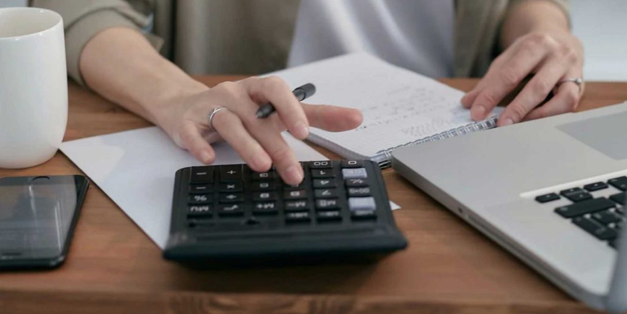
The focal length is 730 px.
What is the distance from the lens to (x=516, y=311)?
42 centimetres

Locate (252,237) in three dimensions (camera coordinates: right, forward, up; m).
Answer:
(-0.04, 0.44, -0.05)

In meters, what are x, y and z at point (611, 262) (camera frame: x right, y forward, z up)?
(0.17, 0.42, -0.06)

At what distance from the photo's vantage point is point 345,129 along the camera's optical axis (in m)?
0.57

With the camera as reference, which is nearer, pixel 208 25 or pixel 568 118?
pixel 568 118

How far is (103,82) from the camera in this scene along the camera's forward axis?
0.76 m

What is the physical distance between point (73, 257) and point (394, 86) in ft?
1.37

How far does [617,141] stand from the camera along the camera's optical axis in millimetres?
591

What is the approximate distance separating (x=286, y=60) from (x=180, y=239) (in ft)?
2.19

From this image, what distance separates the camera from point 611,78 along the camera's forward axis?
193 centimetres

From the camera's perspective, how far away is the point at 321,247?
0.43 metres

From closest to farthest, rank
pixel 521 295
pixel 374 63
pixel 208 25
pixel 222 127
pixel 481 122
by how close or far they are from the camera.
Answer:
pixel 521 295 < pixel 222 127 < pixel 481 122 < pixel 374 63 < pixel 208 25

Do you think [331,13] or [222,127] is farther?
[331,13]

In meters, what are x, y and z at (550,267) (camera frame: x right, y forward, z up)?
(0.14, 0.43, -0.06)

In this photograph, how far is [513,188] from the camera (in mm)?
512

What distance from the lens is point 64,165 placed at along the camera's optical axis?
24.1 inches

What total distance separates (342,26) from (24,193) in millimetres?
646

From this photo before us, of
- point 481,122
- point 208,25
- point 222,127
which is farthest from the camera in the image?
point 208,25

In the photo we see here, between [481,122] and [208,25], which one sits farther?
[208,25]

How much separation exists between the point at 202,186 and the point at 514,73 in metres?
0.37

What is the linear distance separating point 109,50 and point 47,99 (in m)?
0.21

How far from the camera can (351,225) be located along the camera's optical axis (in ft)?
1.48
